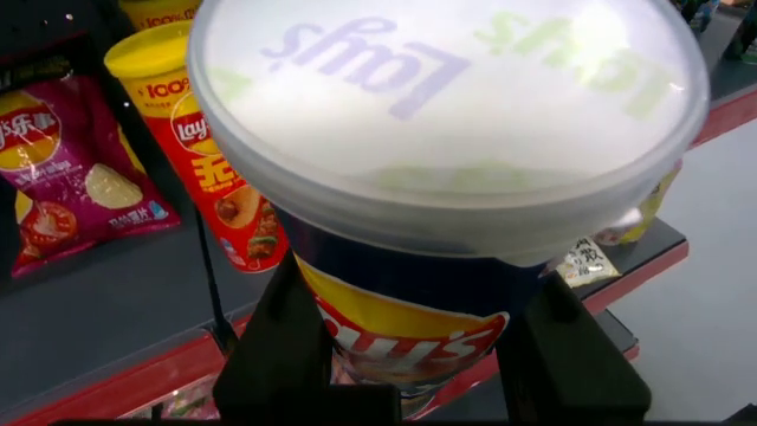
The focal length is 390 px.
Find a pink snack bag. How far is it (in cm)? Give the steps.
Location: (90, 201)
Edge pixels: (37, 61), (95, 244)
Size in pixels = √((95 - 37)² + (244 - 61)²) = 192 px
Physical size ≈ 19.2 cm
Distance = focal length × physical size / size in pixels = 390 × 19.2 / 192 = 39.0 cm
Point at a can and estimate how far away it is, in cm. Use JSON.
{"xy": [146, 58], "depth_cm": 23.0}
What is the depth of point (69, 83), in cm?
39.6
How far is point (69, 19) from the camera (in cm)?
40.2
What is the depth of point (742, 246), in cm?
136.2
